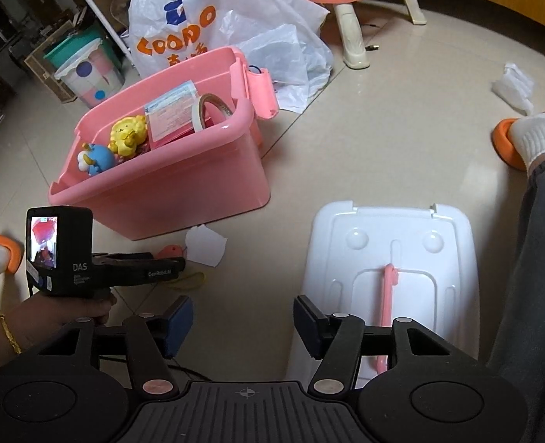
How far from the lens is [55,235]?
0.191 meters

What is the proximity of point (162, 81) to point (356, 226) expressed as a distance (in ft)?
1.071

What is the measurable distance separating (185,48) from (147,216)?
0.314 m

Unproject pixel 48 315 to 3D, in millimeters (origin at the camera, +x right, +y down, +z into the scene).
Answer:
(-200, 84, 194)

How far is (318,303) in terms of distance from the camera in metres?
0.290

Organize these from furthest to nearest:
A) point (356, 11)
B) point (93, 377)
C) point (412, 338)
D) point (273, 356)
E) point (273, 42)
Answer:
1. point (356, 11)
2. point (273, 42)
3. point (273, 356)
4. point (412, 338)
5. point (93, 377)

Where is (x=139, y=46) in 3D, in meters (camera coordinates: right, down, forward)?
(-0.246, -0.344, 0.445)

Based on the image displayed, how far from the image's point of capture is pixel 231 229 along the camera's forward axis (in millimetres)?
383

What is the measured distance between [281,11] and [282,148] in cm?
24.2

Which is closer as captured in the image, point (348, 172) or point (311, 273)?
point (311, 273)

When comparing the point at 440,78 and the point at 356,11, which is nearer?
the point at 440,78

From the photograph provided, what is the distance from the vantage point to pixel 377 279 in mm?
287

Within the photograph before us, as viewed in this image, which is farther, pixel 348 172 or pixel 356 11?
pixel 356 11

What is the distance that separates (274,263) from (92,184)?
0.743 ft

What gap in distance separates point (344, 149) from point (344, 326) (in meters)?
0.352

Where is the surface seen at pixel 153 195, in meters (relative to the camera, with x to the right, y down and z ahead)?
(-0.137, -0.032, 0.317)

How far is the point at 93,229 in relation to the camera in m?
0.464

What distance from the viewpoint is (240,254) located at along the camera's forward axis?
361 mm

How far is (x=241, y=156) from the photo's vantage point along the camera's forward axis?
29.3 centimetres

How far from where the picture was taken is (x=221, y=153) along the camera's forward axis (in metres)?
0.277

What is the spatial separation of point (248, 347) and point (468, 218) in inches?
12.06

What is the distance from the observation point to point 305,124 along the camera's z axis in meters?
0.447

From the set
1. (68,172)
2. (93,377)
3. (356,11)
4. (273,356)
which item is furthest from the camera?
(356,11)
